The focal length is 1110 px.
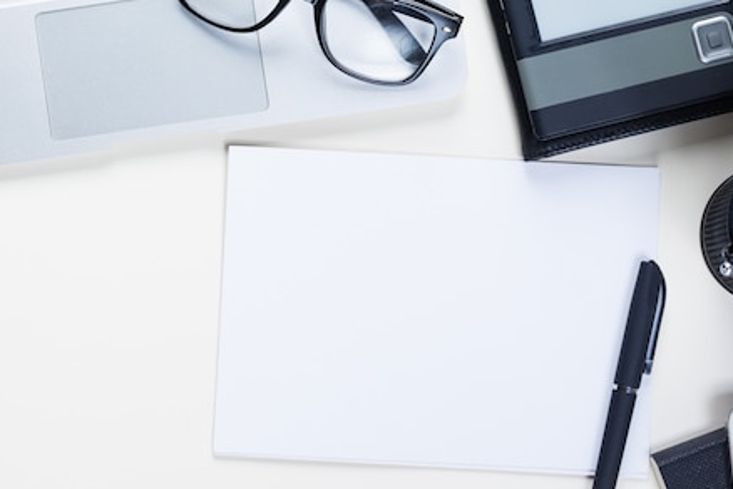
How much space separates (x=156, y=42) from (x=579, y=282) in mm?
317

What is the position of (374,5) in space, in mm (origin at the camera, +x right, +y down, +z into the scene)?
(5, -152, 708)

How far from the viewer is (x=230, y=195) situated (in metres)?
0.74

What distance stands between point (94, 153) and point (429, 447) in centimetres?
29

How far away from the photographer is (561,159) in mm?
742

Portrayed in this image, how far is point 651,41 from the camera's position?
700 mm

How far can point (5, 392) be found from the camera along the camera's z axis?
74 cm

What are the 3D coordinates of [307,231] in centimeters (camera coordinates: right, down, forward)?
(-4, -1, 74)

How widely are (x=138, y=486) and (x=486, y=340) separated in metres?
0.25

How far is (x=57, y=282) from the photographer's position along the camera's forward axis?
741mm

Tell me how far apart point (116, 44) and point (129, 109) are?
42mm

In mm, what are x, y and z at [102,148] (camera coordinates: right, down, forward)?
(-169, -62, 721)

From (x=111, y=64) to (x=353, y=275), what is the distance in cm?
21

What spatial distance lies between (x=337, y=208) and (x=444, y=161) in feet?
0.26

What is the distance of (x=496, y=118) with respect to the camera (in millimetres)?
742

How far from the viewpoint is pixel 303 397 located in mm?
736

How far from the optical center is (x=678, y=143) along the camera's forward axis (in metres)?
0.75

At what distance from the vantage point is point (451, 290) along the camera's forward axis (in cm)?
74
